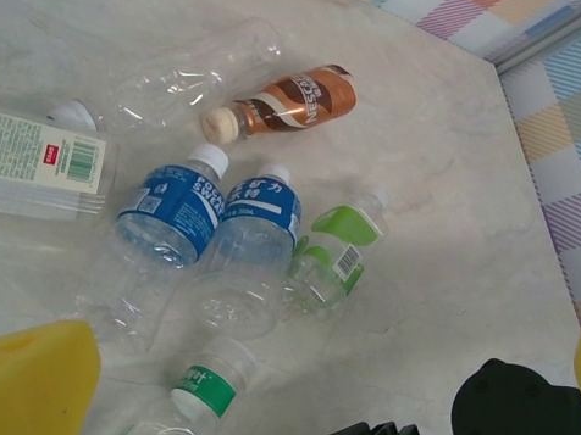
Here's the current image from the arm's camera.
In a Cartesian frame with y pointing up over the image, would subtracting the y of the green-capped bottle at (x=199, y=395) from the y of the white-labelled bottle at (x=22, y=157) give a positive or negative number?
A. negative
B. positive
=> B
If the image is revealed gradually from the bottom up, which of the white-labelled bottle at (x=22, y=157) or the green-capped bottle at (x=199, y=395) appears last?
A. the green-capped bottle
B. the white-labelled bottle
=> B
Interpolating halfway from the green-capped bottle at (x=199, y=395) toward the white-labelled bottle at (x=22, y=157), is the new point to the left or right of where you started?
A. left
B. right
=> A
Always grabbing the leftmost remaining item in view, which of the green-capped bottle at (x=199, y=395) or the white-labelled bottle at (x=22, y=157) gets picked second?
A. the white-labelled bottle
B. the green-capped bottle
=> B
